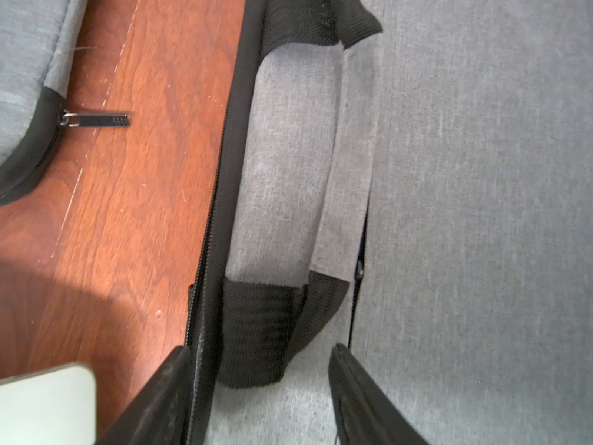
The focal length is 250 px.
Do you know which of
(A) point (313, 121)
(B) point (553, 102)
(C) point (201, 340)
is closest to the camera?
(C) point (201, 340)

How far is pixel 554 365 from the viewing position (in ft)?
0.453

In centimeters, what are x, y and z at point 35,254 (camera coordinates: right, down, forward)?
(-15.1, 1.7, 12.5)

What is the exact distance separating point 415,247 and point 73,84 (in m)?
0.216

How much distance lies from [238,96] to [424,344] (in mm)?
144

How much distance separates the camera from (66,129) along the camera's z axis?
13.3cm

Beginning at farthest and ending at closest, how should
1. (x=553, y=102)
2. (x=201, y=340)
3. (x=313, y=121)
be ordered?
(x=553, y=102)
(x=313, y=121)
(x=201, y=340)

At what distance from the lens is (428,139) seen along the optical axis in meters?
0.134

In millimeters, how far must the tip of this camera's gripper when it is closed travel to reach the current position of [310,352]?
37

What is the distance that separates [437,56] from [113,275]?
211 millimetres

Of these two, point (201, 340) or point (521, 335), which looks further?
point (521, 335)

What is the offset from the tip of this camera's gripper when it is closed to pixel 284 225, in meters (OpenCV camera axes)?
(0.005, -0.048, 0.024)

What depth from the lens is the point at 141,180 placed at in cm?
14.1

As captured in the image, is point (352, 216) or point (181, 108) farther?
point (181, 108)

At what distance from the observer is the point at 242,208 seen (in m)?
0.117

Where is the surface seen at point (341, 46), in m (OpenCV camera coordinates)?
(0.022, -0.085, 0.132)

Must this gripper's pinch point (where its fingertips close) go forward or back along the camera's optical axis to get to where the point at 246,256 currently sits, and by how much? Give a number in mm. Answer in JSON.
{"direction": "forward", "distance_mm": 20}

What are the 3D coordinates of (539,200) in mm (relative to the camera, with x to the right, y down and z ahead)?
(120, -10, 142)

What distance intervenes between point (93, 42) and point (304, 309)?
7.85 inches

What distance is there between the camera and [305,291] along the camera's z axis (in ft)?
0.405

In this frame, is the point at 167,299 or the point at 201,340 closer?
the point at 201,340

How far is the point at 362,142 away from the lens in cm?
12.3

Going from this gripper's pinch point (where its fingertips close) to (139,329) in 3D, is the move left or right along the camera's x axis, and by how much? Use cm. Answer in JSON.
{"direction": "left", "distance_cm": 7.8}

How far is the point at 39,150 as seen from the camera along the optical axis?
116 mm

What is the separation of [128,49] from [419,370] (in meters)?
0.242

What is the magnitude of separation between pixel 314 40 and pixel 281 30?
1.8 cm

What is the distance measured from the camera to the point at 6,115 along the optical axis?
11.0 centimetres
